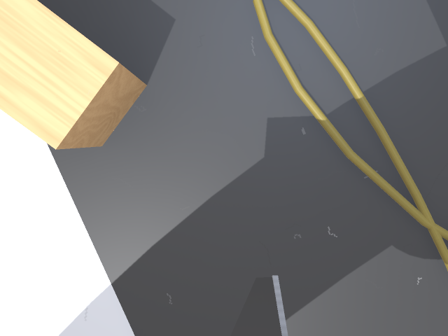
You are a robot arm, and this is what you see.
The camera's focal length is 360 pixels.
1. For a straight-on approach to the block located at (59,78), what lateral and vertical repositioning does the gripper need first? No need to be exact. Tell me briefly.
10 centimeters to the left and 6 centimeters up, then it's aligned.
2. How much approach distance remains between the fingertips and the block located at (59,78)? No need to be exact. Tell me briefly.
Approximately 2 centimeters.
